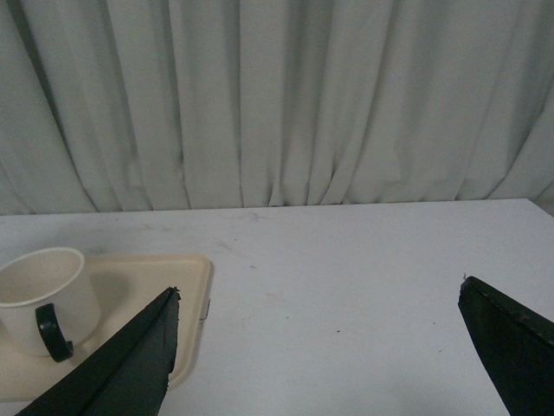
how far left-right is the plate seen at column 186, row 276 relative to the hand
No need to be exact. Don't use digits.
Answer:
left: one hundred forty-one millimetres
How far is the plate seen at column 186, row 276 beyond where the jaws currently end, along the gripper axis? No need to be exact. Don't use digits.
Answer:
three hundred nine millimetres
